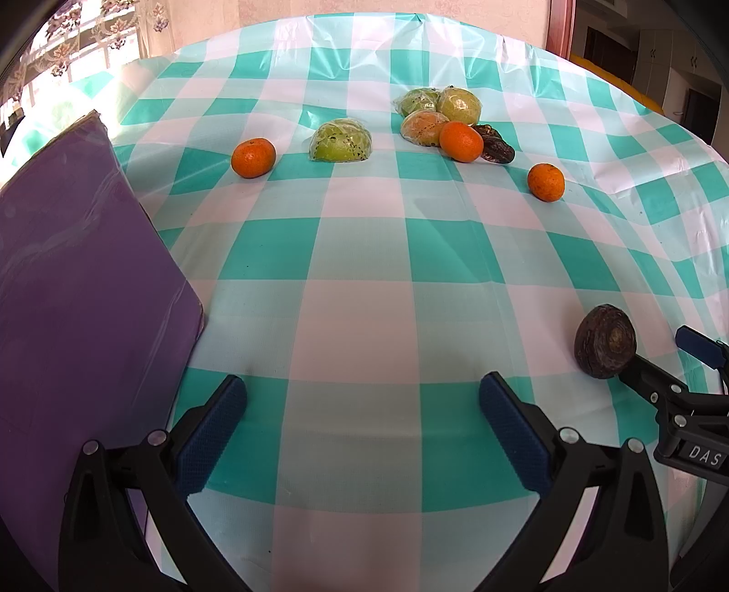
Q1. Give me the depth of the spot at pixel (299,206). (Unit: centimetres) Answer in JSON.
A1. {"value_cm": 19.1}

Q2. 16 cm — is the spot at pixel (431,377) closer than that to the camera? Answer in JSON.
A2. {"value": true}

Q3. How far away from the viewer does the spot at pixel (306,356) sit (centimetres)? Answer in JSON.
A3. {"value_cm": 12.3}

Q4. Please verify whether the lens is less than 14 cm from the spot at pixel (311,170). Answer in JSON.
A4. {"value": false}

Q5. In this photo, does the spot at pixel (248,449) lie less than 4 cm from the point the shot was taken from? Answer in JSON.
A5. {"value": false}

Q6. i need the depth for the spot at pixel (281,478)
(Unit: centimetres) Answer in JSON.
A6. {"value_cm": 9.1}

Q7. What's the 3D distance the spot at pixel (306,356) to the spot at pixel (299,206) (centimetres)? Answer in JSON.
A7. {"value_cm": 11.6}

